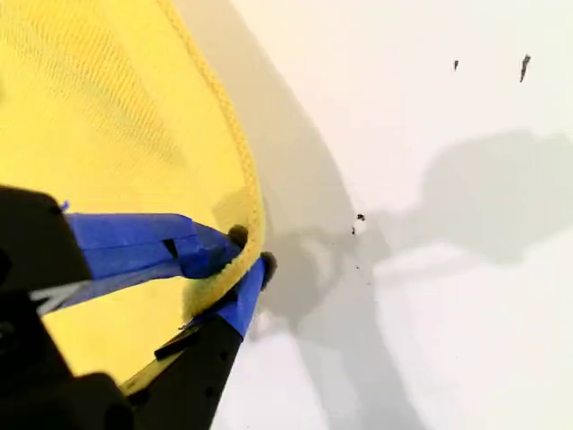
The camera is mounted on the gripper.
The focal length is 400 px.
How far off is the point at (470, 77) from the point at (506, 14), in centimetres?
roughly 2.3 cm
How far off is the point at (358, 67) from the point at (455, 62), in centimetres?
roughly 3.7 cm
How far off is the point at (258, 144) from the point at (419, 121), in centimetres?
roughly 7.5 cm
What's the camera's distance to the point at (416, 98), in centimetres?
Roughly 16.3 cm from the viewpoint.
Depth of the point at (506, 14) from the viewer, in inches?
I'd estimate 5.7 in.
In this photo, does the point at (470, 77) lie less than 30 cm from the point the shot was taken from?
yes
